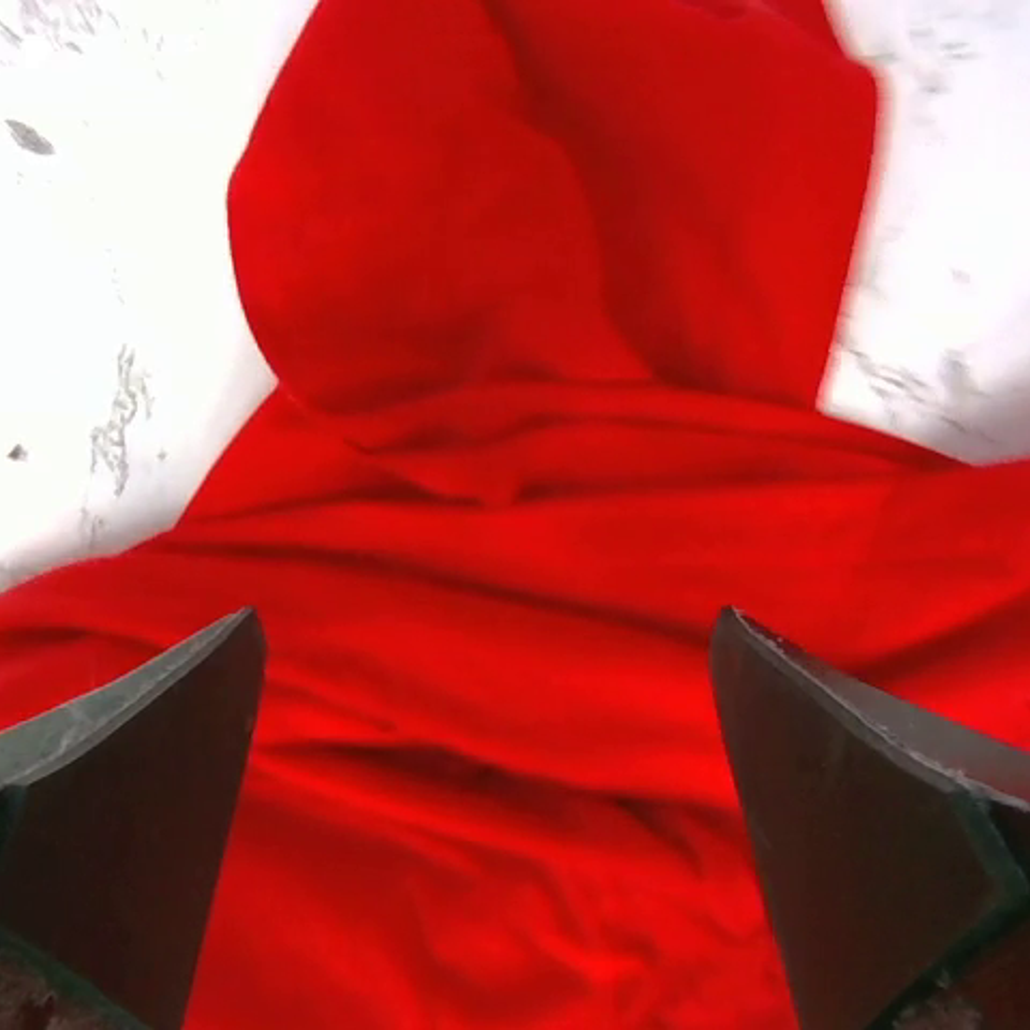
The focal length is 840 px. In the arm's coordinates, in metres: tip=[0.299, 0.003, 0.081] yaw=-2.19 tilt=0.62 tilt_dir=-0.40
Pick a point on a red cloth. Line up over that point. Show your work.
Red cloth: pixel (543, 234)
Going straight down, the gripper lands at: (520, 542)
Offset right in the image ≈ 0.004 m
Offset up in the image ≈ 0.070 m
Image right, in the arm's axes = (cos(yaw), sin(yaw)) = (cos(-2.19), sin(-2.19)) = (-0.580, -0.814)
Image up, in the arm's axes = (-sin(yaw), cos(yaw)) = (0.814, -0.580)
Move = offset right × image right + offset up × image up = 0.004 × (-0.580, -0.814) + 0.070 × (0.814, -0.580) = (0.055, -0.044) m
Goal = tip + move = (0.299, 0.003) + (0.055, -0.044) = (0.354, -0.041) m
Length of the move = √(0.055² + (-0.044)²) = 0.070 m
Lined up before moving (within 0.02 m)? 0.070 ≥ 0.02, so no
